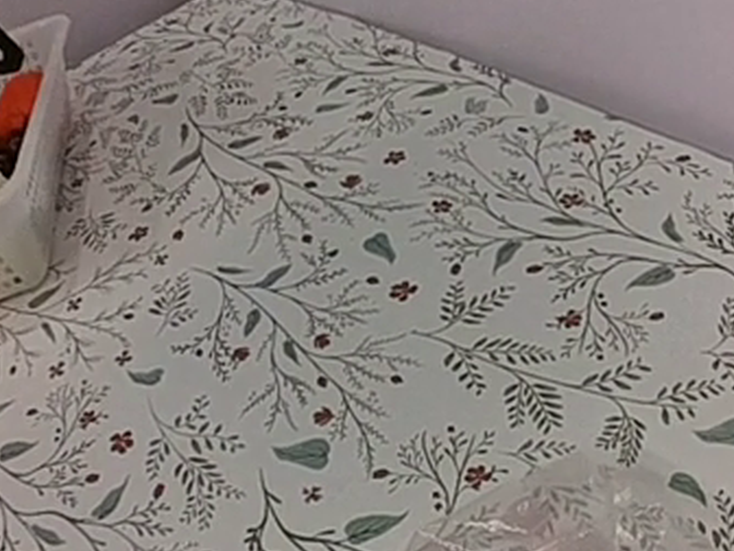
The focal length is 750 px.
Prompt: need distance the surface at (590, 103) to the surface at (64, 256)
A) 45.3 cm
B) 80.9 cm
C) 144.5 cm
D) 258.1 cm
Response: A

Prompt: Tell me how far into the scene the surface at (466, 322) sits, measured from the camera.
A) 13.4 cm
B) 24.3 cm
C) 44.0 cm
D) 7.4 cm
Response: C

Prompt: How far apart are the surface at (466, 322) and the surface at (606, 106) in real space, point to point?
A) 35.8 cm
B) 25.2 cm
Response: B

